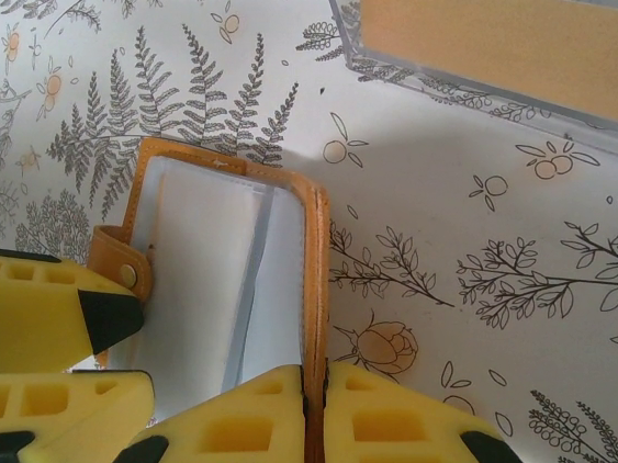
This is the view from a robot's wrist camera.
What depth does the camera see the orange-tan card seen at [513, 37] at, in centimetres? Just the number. 9.8
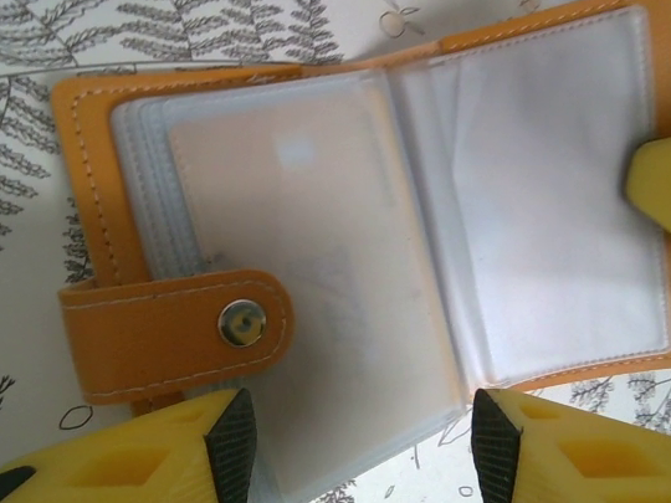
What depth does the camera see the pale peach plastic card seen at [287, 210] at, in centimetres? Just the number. 11.3
